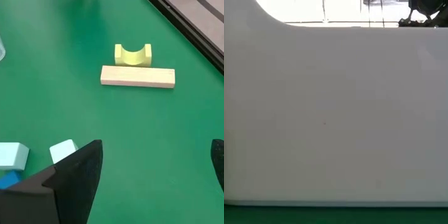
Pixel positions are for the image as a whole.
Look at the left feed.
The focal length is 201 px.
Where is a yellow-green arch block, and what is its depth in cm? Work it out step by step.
Position in the image: (132, 54)
Edge pixels: (114, 55), (151, 55)
Apparent size = 151 - 114 = 37 px
Real size ~ 6.0 cm
Distance from the camera = focal length * real size / apparent size = 201 * 6.0 / 37 = 32.6 cm
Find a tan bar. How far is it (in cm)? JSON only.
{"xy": [138, 76], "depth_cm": 32.6}
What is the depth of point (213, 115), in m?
0.310
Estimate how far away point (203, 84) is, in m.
0.338
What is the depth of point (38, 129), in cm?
29.4
